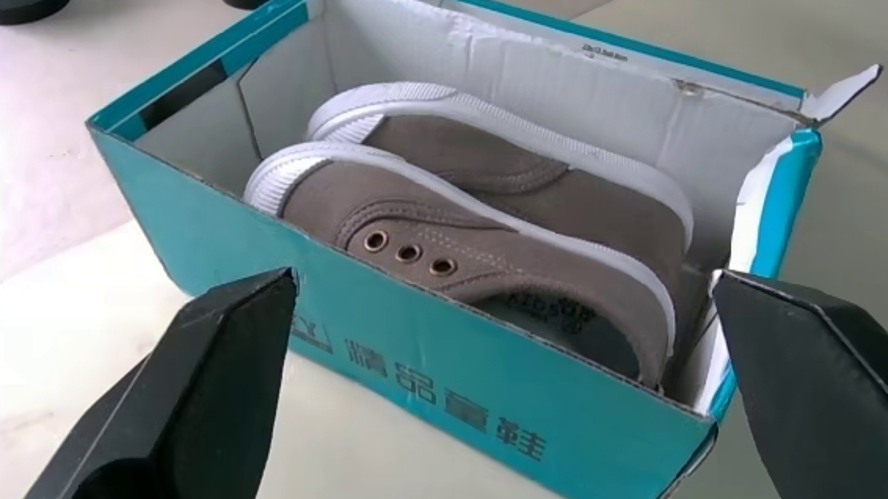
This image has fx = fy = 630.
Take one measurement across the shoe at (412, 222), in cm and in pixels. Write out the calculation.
True size: about 14.9 cm
Opposite edges: (268, 160), (674, 337)
Apparent size = sqrt((674 - 268)^2 + (337 - 160)^2) = 443 px
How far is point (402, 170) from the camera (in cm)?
21.5
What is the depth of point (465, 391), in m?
0.190
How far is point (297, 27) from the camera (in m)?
0.264
